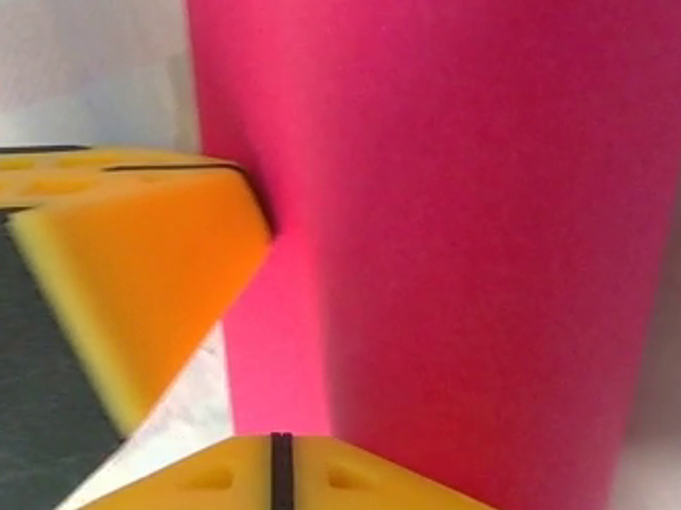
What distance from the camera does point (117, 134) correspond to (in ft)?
0.525

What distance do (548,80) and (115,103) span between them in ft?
0.331

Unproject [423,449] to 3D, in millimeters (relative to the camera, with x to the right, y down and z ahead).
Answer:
(10, 24, 105)

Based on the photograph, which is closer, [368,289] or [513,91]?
[513,91]

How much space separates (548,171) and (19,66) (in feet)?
0.469

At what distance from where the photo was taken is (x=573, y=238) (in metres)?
0.085

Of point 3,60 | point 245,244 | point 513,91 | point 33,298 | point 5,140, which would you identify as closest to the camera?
point 513,91

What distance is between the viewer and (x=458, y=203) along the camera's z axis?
9.2 cm

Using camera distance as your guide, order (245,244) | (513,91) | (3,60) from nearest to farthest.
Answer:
1. (513,91)
2. (245,244)
3. (3,60)

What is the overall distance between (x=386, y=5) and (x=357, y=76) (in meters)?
0.010

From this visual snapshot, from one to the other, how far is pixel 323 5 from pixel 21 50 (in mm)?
109

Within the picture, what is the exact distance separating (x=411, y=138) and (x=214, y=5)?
4.4 centimetres

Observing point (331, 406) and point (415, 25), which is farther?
point (331, 406)

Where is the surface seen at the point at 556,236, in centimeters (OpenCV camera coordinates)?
(2.2, -0.2, 8.6)

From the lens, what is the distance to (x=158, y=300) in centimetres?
11.2

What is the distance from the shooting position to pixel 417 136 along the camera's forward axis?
92mm

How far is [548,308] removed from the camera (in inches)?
3.55

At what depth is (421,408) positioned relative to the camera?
10.4 centimetres

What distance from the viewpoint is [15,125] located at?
0.199 meters

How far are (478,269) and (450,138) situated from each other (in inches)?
0.61

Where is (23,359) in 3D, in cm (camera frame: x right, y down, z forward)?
(-4.2, 1.4, 10.6)

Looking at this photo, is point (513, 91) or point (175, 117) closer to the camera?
point (513, 91)

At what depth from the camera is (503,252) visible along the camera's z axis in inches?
3.56
